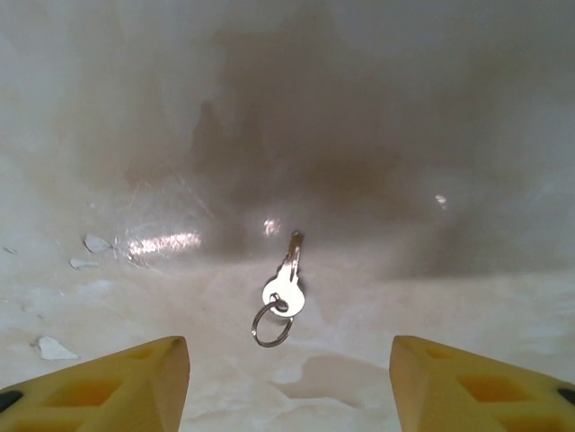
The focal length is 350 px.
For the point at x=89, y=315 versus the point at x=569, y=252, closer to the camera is the point at x=569, y=252.
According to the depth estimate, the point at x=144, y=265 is 12 centimeters from the camera.
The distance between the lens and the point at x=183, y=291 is 12 centimeters.
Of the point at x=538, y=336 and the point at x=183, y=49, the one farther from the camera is the point at x=538, y=336.
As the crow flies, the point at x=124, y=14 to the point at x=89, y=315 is 10 centimeters.
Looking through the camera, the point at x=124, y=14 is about 9 centimeters away.
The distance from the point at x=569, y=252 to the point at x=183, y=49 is 12 centimeters.
